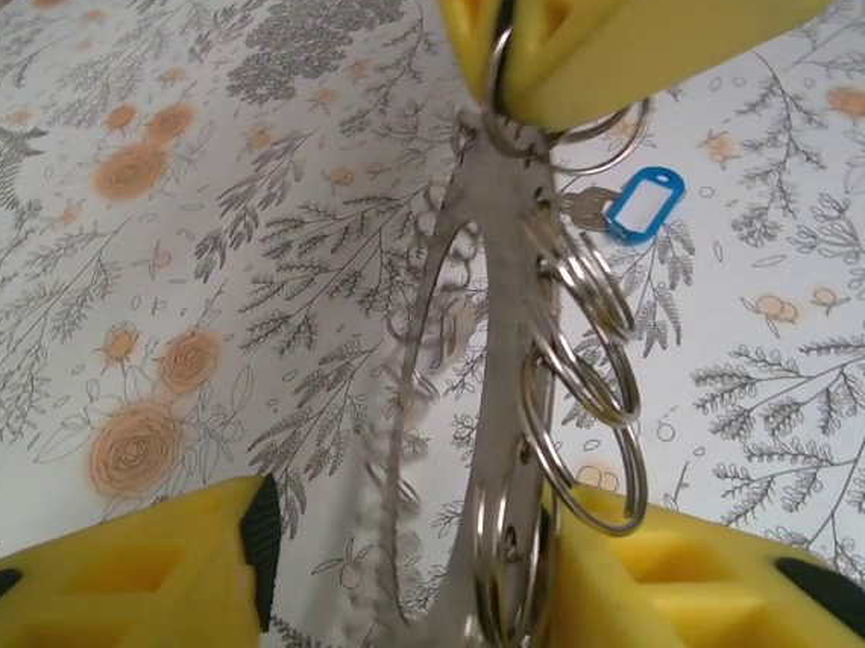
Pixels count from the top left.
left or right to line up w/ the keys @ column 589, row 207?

right

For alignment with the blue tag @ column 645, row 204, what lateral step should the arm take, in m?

right: 0.114 m

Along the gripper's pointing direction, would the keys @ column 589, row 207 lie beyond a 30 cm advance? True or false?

false

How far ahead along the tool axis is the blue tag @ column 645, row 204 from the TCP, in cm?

18.3 cm

